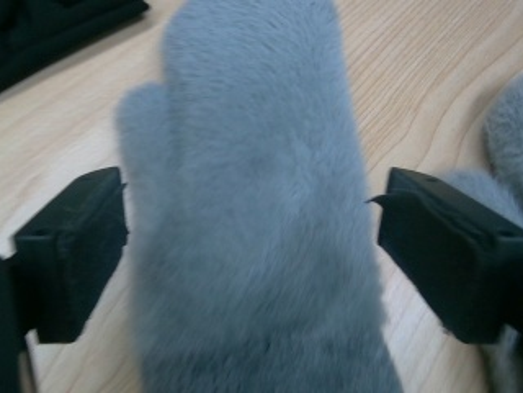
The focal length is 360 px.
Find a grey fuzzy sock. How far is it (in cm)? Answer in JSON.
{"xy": [259, 316], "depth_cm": 12.3}
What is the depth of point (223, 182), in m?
0.14
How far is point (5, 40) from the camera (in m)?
0.16
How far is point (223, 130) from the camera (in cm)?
15.5
